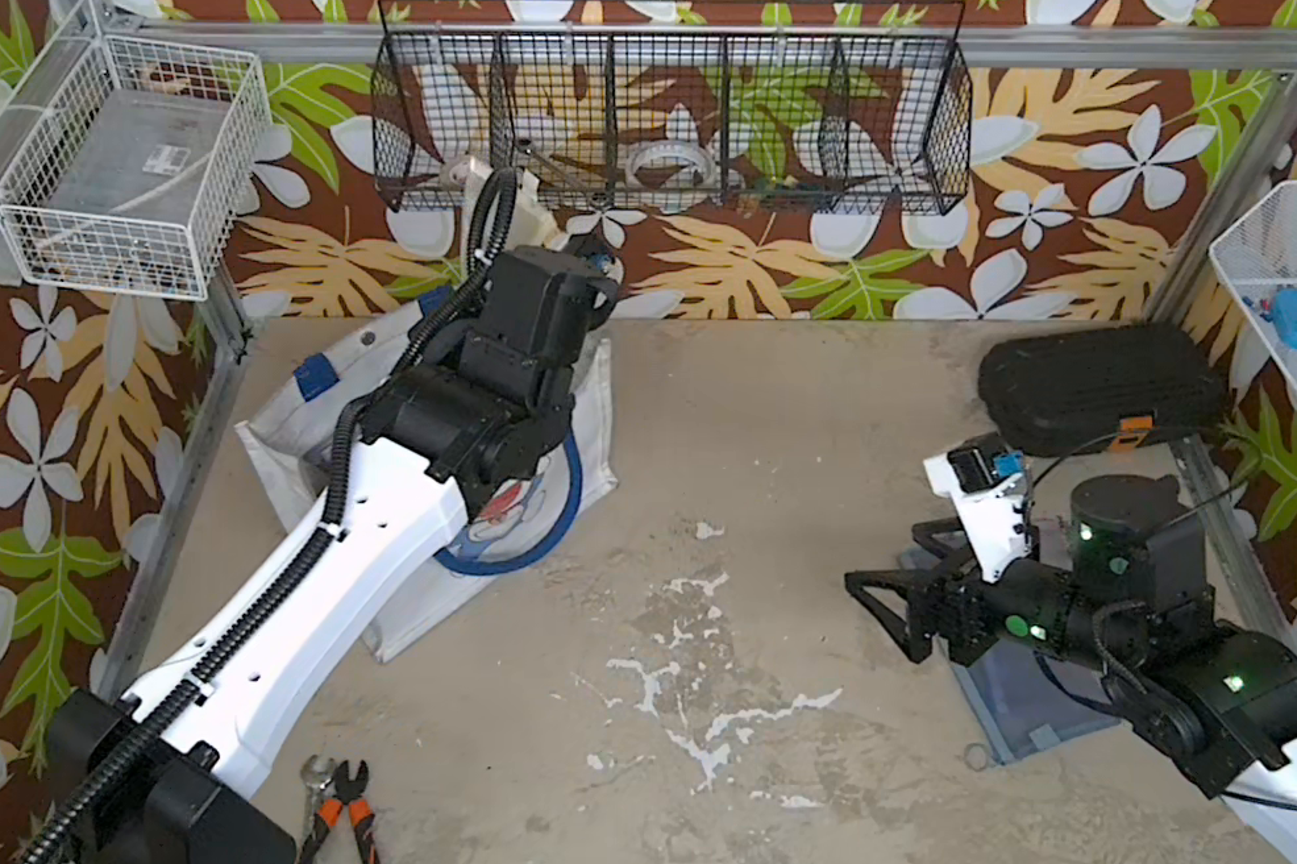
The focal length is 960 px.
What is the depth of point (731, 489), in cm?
107.8
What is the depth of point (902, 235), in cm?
116.9
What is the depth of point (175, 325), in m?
1.14
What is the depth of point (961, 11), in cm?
91.2
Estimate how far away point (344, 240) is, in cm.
117.1
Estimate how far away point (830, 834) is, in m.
0.85
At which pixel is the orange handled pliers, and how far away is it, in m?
(348, 783), 0.872 m
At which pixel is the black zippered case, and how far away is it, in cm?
(1113, 408), 107.6 cm
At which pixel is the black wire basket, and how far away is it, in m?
(503, 102), 0.986 m
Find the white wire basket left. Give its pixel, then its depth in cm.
(132, 153), 88.1 cm
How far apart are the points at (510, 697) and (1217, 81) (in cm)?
96.1
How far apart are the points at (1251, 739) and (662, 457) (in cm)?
67.8
